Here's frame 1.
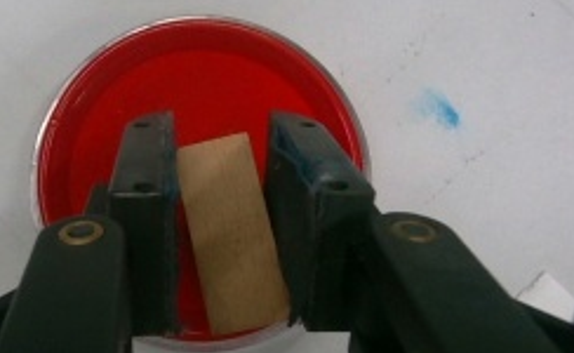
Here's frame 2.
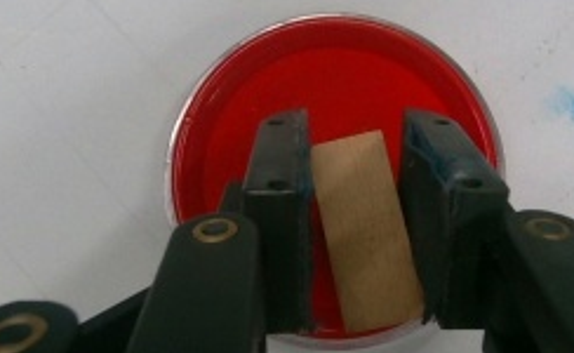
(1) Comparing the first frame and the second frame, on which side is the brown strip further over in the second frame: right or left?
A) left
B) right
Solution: B
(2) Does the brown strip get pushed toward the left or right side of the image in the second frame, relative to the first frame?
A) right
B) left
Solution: A
